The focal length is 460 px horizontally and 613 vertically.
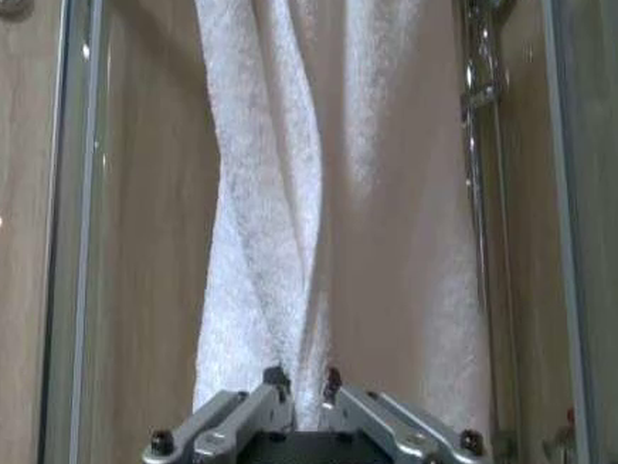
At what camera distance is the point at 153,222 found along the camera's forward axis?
981mm

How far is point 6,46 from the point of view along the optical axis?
0.926 meters

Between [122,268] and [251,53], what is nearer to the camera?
[251,53]

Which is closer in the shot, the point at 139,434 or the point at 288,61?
the point at 288,61

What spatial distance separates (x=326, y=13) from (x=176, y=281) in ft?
2.809

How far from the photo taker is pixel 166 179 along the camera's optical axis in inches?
39.76

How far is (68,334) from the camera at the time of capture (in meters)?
0.527

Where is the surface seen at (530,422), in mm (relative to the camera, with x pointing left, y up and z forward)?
(-402, -260, 872)

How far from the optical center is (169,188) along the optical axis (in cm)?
101.1

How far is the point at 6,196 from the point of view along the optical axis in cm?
88.5

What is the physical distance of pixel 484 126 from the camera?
99.8 centimetres

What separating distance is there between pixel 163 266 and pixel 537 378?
754 mm

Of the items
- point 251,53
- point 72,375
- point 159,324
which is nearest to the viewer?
point 251,53

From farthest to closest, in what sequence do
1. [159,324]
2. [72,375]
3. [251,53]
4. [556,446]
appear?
[159,324], [556,446], [72,375], [251,53]

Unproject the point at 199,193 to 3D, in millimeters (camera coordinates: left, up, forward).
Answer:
(256, 66, 1041)

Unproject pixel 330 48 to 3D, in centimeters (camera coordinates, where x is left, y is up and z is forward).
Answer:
(-0.9, 6.2, 20.9)

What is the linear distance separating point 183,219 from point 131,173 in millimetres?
135

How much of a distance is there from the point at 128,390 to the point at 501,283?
0.766 meters

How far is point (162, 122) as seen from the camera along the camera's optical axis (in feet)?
3.344

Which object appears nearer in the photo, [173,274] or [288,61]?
[288,61]

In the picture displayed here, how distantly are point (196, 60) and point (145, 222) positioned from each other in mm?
319

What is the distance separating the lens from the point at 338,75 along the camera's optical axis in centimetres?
21.3

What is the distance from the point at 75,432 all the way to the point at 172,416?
1.564 ft
